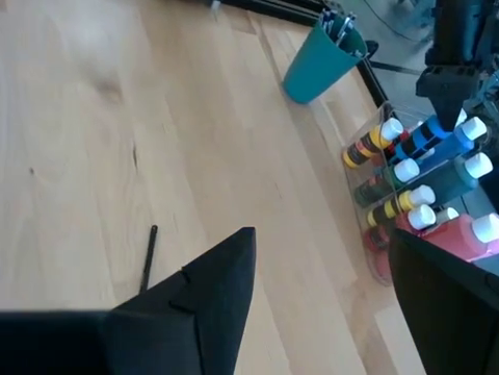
Seen from the camera, the white cap at (477, 165) lies at a depth of 43.0 centimeters.
The depth at the bottle at (375, 140) is 49.2 centimeters.
Compared with the jaws, the bottle at (375, 140) is off to the right.
The side-to-side move that centers the gripper on the white cap at (477, 165) is 22.3 centimeters right.
